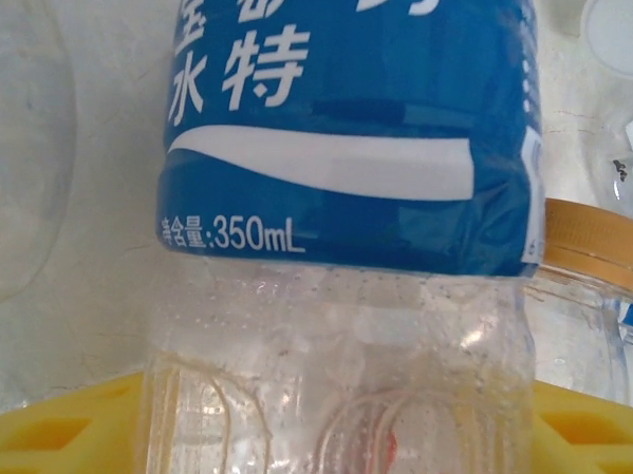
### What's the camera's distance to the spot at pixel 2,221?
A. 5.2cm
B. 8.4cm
B

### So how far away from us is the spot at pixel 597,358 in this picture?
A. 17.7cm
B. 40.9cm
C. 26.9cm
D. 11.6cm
A

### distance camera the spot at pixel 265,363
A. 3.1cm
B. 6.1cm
B

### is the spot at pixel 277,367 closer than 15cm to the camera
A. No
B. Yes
B

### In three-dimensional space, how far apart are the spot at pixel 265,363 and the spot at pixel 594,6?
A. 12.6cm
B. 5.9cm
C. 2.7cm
A

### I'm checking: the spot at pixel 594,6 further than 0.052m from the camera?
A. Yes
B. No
A

